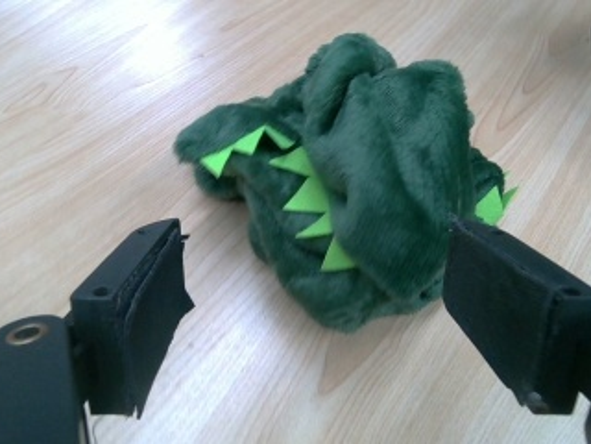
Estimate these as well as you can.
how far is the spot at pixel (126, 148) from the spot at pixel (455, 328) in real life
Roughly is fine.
226 mm
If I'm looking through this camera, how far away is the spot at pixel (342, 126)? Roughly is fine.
156 mm
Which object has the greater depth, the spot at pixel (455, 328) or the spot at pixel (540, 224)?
the spot at pixel (540, 224)
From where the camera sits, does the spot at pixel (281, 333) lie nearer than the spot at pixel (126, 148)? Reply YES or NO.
YES
